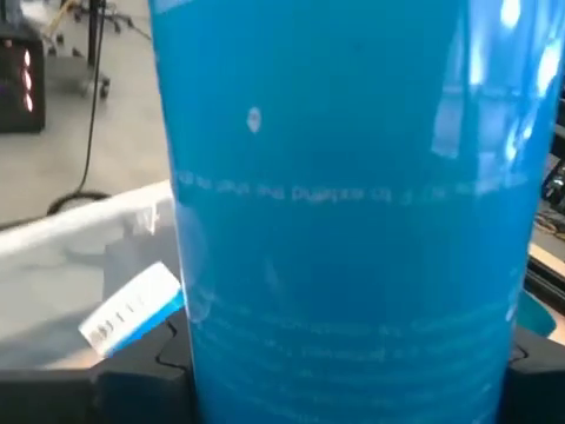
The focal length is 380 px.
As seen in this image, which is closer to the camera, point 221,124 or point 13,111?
point 221,124

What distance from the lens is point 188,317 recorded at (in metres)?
0.062

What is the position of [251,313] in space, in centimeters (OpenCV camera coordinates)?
(-0.4, 1.4, 5.2)

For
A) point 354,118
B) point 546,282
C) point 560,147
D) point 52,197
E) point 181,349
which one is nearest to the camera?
point 354,118

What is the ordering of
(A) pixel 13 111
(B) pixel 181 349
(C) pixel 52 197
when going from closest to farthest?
(B) pixel 181 349 < (C) pixel 52 197 < (A) pixel 13 111

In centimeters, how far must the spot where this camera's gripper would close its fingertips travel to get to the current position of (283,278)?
6.2

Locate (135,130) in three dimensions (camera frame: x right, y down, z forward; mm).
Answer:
(-915, -510, 2361)

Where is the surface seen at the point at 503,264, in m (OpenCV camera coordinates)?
(0.030, 0.007, 0.051)

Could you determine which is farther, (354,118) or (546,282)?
(546,282)

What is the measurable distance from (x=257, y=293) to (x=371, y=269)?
15 millimetres

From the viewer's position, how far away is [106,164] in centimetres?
196.8

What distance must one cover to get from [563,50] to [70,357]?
0.298 metres

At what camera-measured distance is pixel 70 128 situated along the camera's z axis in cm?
212.1

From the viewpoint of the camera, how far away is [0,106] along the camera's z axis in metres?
1.852

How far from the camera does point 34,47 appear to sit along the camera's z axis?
1842mm

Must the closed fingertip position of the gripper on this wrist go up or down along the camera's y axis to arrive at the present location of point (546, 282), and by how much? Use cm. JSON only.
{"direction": "down", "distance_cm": 7.9}

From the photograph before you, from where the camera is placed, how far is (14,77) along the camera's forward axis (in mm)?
1837

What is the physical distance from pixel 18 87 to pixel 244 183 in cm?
232.8

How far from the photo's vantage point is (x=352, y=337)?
0.161 feet

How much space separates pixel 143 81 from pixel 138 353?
3.355m

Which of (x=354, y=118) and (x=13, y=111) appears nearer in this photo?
(x=354, y=118)

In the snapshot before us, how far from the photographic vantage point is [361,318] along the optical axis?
48 millimetres

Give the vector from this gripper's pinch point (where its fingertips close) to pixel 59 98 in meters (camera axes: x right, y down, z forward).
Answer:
(-1.413, -0.736, 2.255)

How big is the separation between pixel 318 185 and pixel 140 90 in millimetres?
3191

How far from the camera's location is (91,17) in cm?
247.8

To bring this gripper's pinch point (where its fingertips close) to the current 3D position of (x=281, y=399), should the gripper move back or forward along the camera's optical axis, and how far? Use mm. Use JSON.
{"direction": "back", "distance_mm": 56}

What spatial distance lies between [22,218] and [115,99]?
1.414 meters
